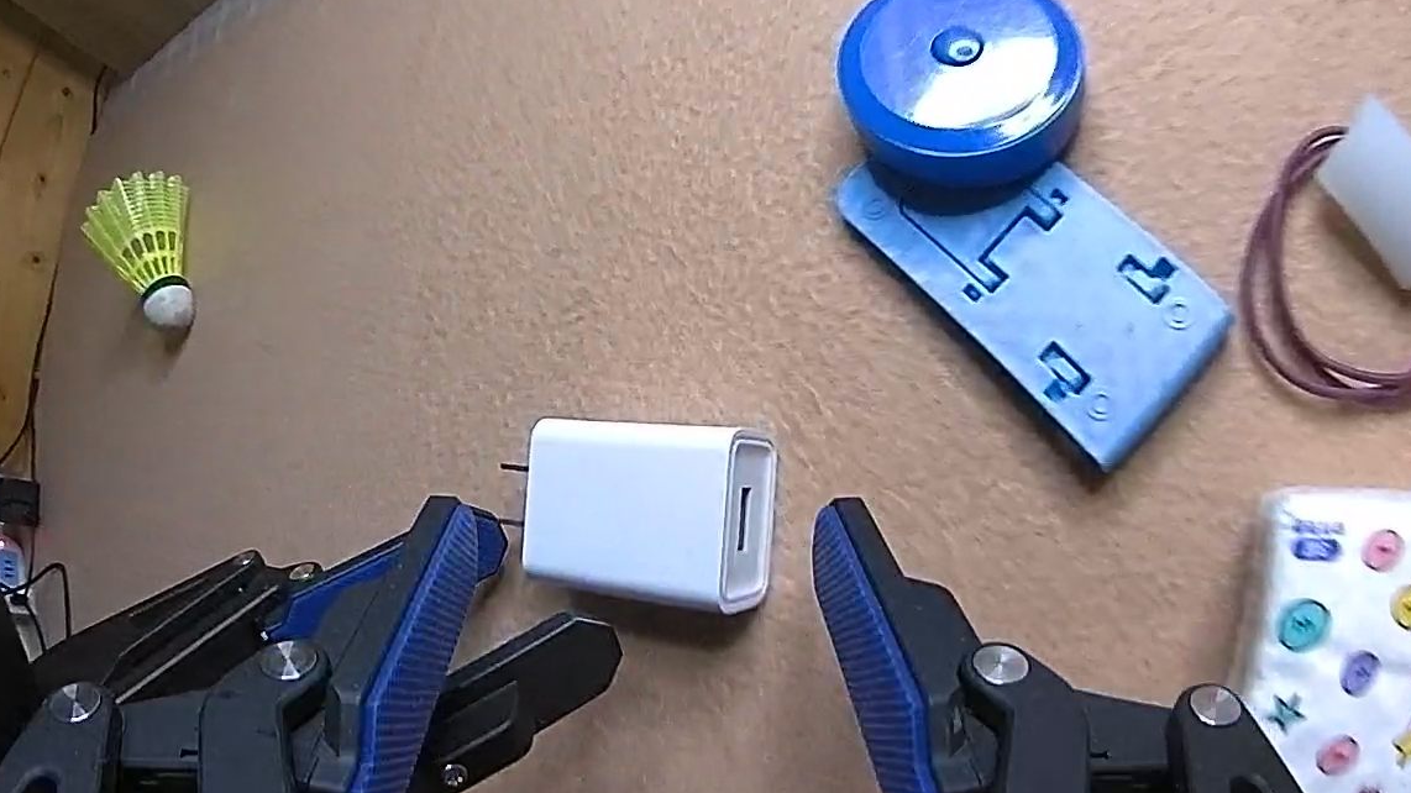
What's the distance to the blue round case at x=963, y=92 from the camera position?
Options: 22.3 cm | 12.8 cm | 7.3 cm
12.8 cm
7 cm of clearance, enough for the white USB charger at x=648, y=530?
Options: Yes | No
Yes
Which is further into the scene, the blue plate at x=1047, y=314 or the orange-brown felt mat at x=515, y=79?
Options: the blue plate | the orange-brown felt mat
the orange-brown felt mat
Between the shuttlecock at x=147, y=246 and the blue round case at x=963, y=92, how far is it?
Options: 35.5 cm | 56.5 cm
35.5 cm
